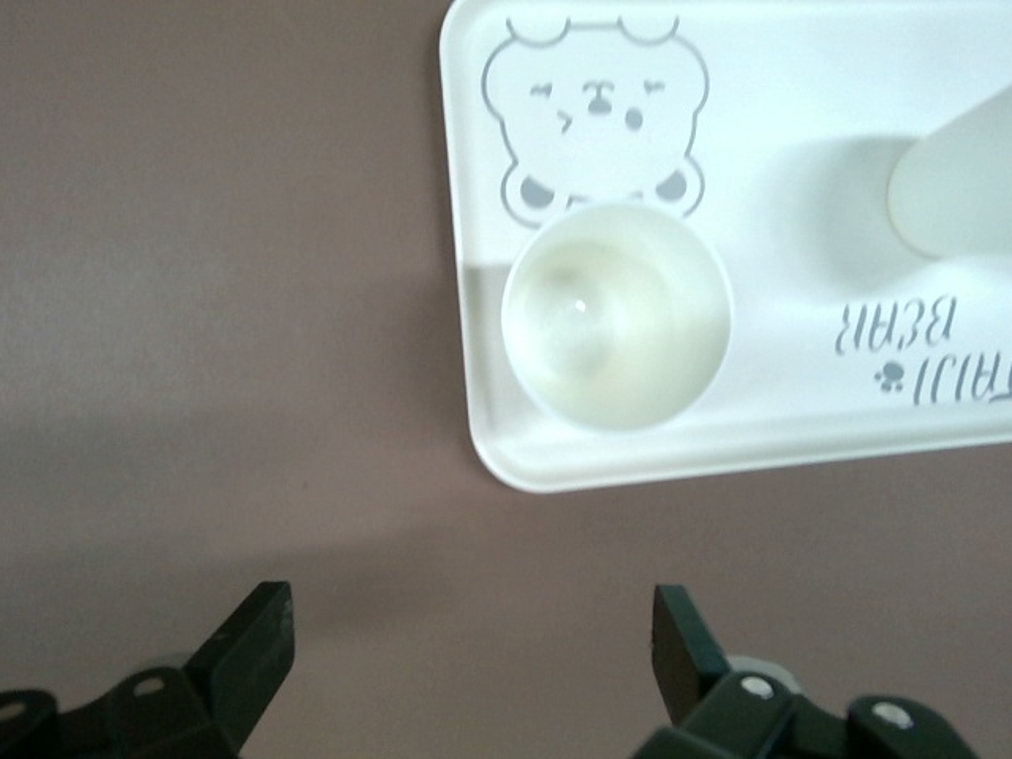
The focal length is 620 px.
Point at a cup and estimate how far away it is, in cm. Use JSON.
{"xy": [617, 299], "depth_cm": 28.1}
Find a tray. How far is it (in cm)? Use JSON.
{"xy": [761, 119], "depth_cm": 28.5}
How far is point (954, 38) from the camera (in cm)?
29.4
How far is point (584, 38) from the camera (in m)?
0.272
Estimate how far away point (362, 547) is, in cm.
27.4
